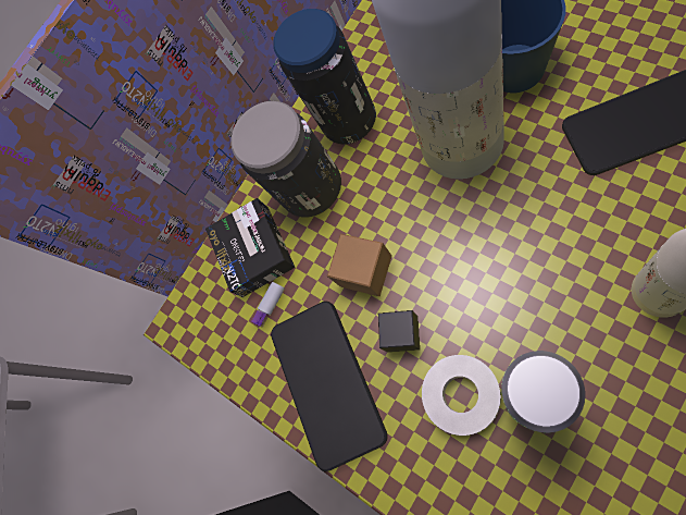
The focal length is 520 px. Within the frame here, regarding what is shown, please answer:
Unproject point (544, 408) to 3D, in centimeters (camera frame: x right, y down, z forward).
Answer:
(13.1, 9.9, 33.2)

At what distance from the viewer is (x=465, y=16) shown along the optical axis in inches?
12.91

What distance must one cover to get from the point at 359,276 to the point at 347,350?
0.256 feet

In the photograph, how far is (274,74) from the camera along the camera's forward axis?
100.7cm

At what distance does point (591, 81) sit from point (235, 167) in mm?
696

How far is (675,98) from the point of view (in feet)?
1.601

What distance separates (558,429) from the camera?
329mm

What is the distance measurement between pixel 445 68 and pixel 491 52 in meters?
0.040

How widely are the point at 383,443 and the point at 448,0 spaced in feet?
1.214

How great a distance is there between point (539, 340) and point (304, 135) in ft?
0.948

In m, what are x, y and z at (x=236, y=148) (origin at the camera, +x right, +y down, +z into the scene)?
(-0.098, -0.101, 0.482)

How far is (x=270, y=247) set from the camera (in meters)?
0.549

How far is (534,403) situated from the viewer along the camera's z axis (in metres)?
0.335

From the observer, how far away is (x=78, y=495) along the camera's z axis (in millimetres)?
1569

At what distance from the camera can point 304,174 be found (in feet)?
1.635

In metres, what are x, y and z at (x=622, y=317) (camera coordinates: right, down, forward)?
(0.251, 0.054, 0.455)

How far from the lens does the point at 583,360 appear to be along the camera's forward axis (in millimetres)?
454

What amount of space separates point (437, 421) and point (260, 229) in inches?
10.53
